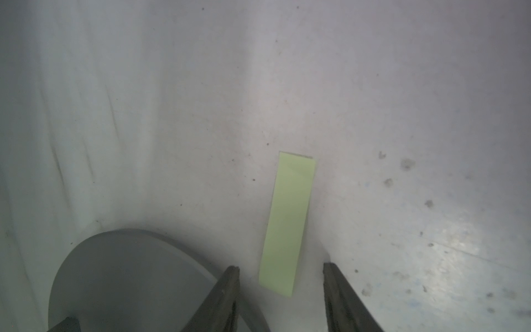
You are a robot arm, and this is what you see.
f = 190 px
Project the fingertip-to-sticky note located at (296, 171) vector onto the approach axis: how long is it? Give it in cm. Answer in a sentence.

Along where the gripper points, the separation between its tips and the sticky note is 2 cm.

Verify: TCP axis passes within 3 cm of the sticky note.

no

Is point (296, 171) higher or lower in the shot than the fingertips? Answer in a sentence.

Point (296, 171) is higher in the shot.

